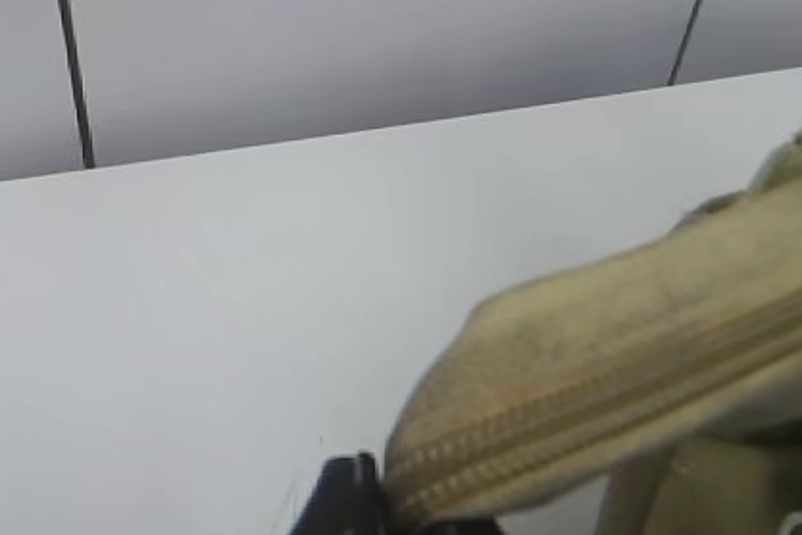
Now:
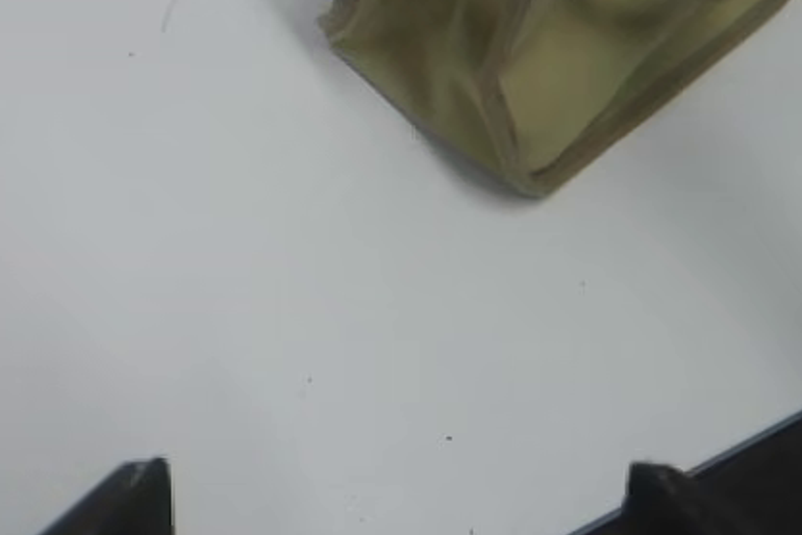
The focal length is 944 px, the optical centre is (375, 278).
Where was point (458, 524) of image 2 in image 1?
out of view
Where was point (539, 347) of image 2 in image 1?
out of view
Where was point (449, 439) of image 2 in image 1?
out of view
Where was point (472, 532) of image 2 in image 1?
out of view
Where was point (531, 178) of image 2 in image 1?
out of view
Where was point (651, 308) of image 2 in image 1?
out of view
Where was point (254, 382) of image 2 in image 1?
out of view
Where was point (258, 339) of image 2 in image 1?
out of view
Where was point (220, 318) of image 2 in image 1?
out of view
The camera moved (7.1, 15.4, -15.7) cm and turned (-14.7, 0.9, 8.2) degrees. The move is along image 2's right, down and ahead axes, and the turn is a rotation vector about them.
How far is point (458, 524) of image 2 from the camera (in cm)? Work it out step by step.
Match in image 1: out of view, so can't triangulate
Depth by eye ≈ 35.5 cm
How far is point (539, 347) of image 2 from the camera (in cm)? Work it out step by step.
Match in image 1: out of view, so can't triangulate
Depth by eye ≈ 39.4 cm
